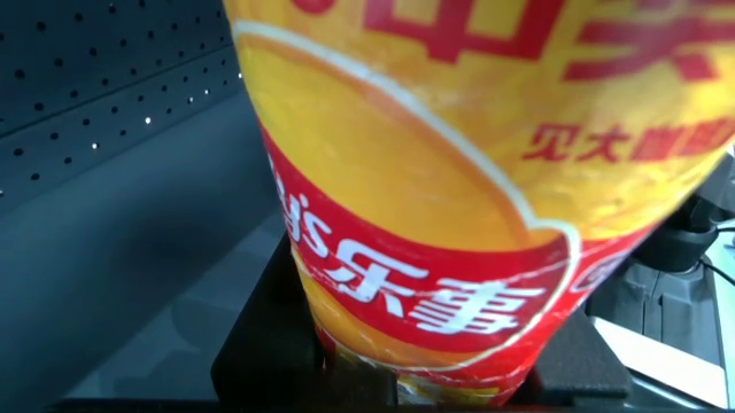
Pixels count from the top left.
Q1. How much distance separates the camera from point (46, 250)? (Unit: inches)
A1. ~10.1 inches

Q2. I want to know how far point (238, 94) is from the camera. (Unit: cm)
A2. ~43.2 centimeters

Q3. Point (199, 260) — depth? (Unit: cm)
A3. ~27.4 centimeters

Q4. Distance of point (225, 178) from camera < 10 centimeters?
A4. Nope

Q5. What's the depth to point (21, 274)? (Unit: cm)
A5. ~24.3 centimeters

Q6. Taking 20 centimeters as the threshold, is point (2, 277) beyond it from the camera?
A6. Yep

